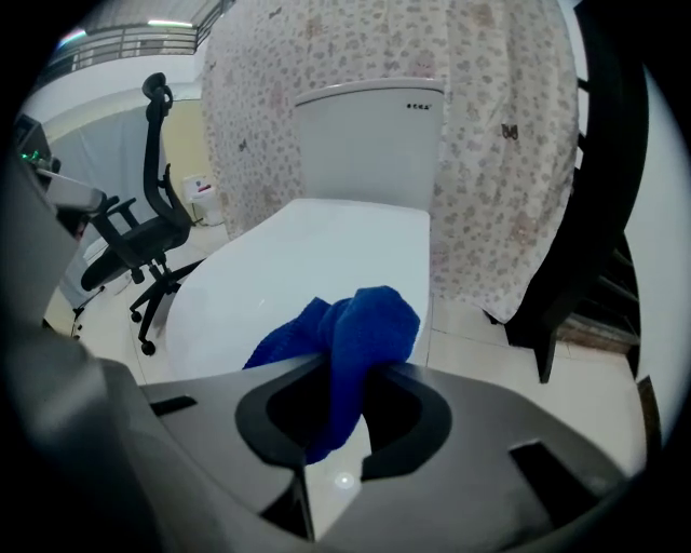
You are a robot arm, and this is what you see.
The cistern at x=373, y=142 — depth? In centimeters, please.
Roughly 29.2cm

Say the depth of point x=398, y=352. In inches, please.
Roughly 3.5in

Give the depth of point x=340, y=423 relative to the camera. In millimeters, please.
Roughly 83mm

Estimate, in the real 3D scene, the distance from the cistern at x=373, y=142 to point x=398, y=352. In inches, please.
Roughly 15.3in

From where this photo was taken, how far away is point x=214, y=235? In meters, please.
Roughly 1.318m

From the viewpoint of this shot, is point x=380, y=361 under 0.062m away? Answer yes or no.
No

